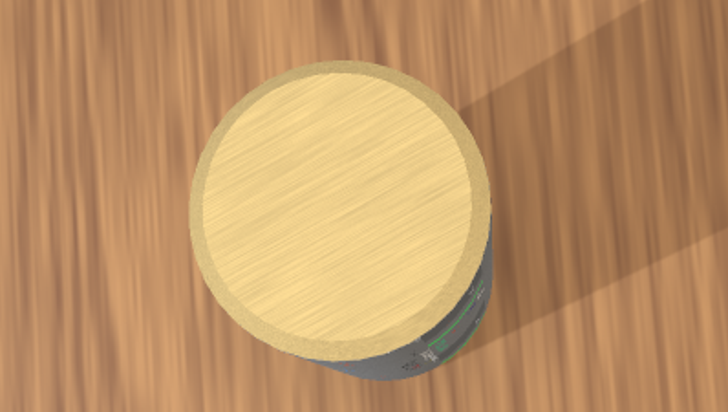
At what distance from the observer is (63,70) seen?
0.408m

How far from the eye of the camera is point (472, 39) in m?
0.395

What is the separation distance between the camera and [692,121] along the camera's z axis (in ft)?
1.257

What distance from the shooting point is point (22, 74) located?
409mm

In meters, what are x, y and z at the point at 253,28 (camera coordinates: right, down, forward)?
(-0.036, -0.057, 0.404)

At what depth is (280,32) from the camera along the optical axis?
0.402 metres

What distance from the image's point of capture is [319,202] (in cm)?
26.6

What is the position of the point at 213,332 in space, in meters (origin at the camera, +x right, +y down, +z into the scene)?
(-0.047, 0.040, 0.388)

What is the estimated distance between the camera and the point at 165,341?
0.389 meters

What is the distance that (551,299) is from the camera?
1.241 ft

